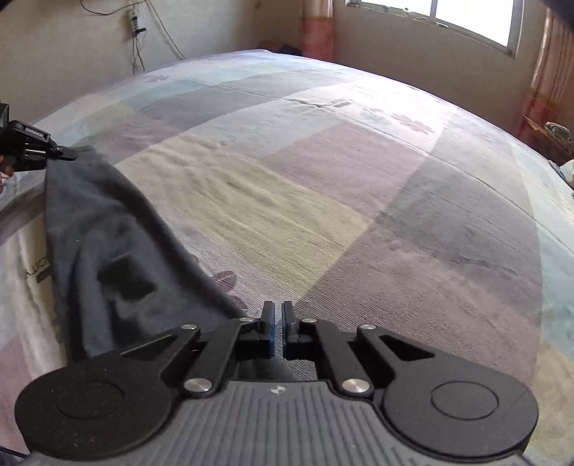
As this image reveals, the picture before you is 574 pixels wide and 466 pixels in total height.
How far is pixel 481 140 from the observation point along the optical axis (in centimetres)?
53.2

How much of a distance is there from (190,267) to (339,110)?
17.98 inches

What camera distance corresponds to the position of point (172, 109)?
499mm

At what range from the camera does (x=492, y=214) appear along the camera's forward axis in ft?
0.976

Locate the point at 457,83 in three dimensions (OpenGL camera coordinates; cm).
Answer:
(131.6, 119.3, -135.4)

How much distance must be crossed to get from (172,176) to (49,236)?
17.9 cm

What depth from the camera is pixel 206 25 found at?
1491mm

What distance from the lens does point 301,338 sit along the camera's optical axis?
0.093 metres

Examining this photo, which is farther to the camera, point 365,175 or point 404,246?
point 365,175

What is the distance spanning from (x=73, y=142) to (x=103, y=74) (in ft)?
4.292

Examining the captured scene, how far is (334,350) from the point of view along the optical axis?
0.072 meters

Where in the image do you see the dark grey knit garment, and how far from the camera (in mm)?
[108,251], 233 mm

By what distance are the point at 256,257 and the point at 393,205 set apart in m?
0.173

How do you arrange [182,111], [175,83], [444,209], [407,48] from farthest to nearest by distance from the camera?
[407,48], [175,83], [182,111], [444,209]

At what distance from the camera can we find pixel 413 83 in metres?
1.589

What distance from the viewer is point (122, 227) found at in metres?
0.256

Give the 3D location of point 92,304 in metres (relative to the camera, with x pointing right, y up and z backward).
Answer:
(-0.157, -0.050, -0.182)

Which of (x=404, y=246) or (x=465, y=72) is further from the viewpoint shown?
(x=465, y=72)
